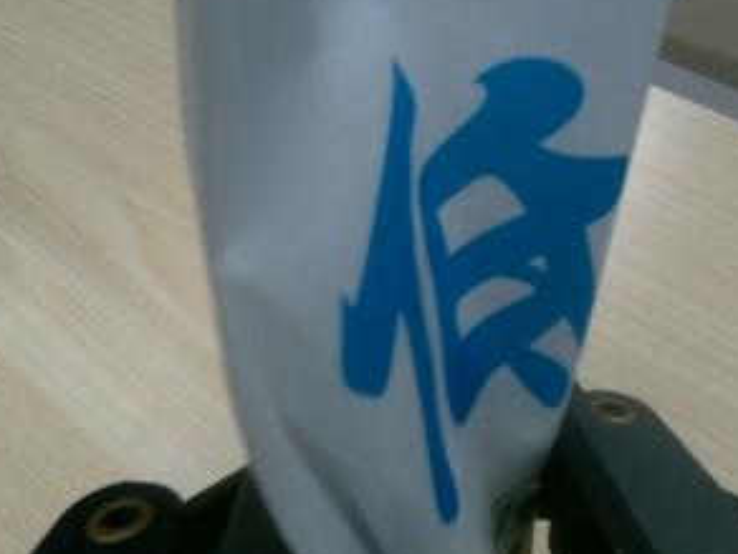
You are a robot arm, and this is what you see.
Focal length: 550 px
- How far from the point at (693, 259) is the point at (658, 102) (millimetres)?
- 171 mm
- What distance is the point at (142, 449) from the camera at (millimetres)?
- 150 mm
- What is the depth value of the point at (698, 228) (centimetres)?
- 27.2 cm
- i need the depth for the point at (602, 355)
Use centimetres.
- 20.2 cm
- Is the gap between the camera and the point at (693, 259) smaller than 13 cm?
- No
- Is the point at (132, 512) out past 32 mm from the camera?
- Yes
